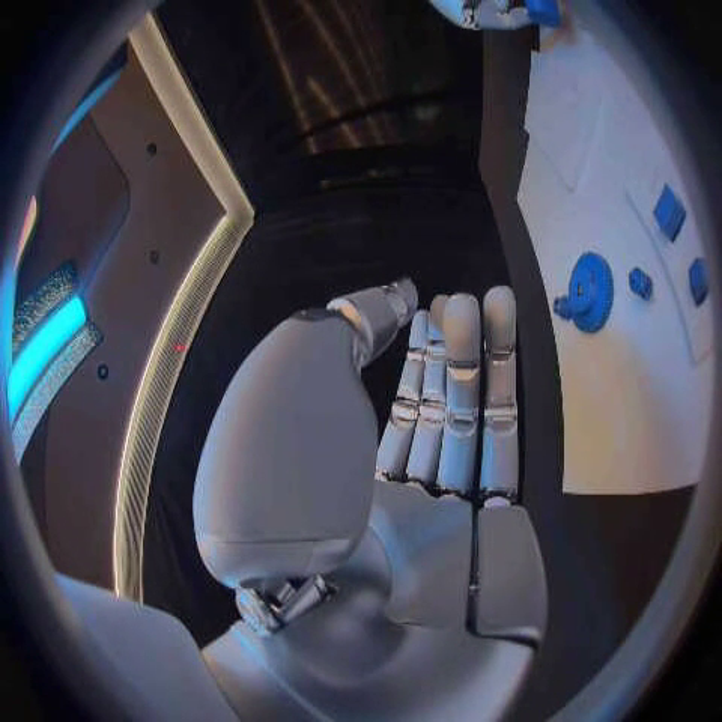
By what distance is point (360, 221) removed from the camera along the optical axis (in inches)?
40.77

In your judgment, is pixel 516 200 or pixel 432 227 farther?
pixel 432 227

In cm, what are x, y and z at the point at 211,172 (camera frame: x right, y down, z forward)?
(-121.7, -120.9, 108.2)

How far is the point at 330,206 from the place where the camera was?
3.836 ft

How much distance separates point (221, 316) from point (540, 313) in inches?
58.60

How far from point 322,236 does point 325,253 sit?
0.435ft

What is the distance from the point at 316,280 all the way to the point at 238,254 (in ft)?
2.917

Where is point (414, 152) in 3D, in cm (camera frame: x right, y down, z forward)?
(31.5, -103.4, 98.5)

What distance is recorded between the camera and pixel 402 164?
105.4 centimetres

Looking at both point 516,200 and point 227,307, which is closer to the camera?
point 516,200

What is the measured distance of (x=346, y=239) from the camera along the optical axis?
1.010m

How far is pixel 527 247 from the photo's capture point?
25.8cm

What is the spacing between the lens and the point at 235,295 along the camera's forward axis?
1144 mm

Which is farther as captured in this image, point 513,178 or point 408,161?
point 408,161

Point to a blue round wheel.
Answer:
(588, 291)

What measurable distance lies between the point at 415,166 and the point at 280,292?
3.411ft

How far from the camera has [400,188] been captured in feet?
3.483

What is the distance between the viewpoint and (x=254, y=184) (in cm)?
135.0
